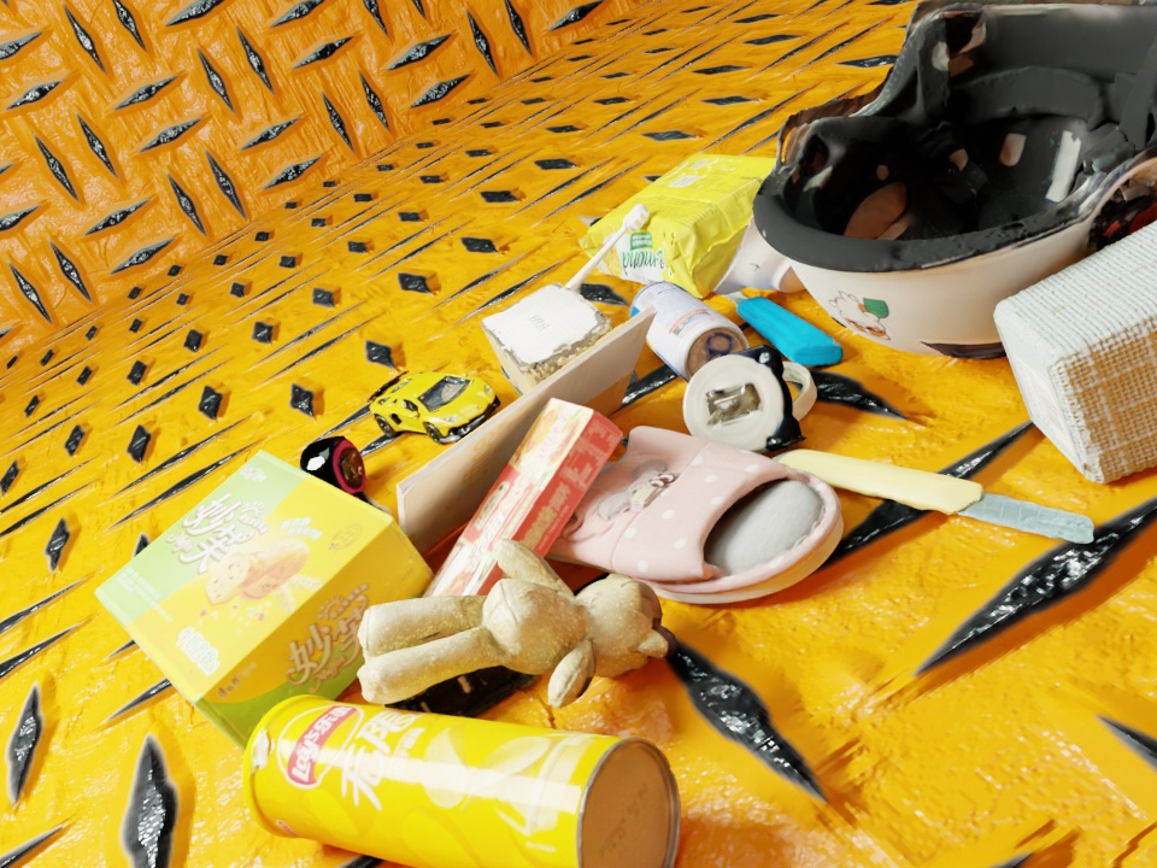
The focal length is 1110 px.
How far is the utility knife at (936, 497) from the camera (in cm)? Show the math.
Edge pixels: (775, 458), (1094, 528)
True size across the line of sight ≈ 17.1 cm
Size in pixels = √((1094 - 775)² + (528 - 458)²) = 327 px
Depth = focal length × true size / size in pixels = 1110 × 17.1 / 327 = 58.0 cm
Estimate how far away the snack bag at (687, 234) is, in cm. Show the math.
Edge pixels: (580, 243), (772, 161)
True size across the line of sight ≈ 19.6 cm
Size in pixels = √((772 - 580)² + (243 - 161)²) = 209 px
Depth = focal length × true size / size in pixels = 1110 × 19.6 / 209 = 104.1 cm
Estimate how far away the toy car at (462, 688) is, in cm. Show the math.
Edge pixels: (390, 707), (534, 676)
True size across the line of sight ≈ 7.9 cm
Size in pixels = √((534 - 390)² + (707 - 676)²) = 147 px
Depth = focal length × true size / size in pixels = 1110 × 7.9 / 147 = 59.7 cm
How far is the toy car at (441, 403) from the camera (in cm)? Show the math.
Edge pixels: (369, 399), (490, 415)
True size across the line of sight ≈ 10.8 cm
Size in pixels = √((490 - 369)² + (415 - 399)²) = 122 px
Depth = focal length × true size / size in pixels = 1110 × 10.8 / 122 = 98.3 cm
